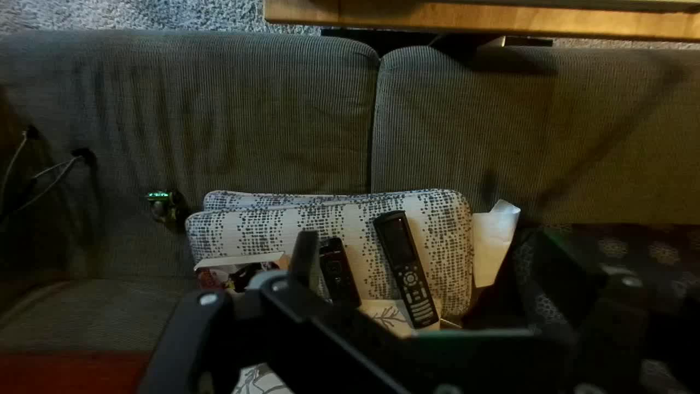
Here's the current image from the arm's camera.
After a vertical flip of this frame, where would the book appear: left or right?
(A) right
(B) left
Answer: (B)
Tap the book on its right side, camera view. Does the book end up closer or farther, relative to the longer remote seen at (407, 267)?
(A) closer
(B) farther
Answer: (B)
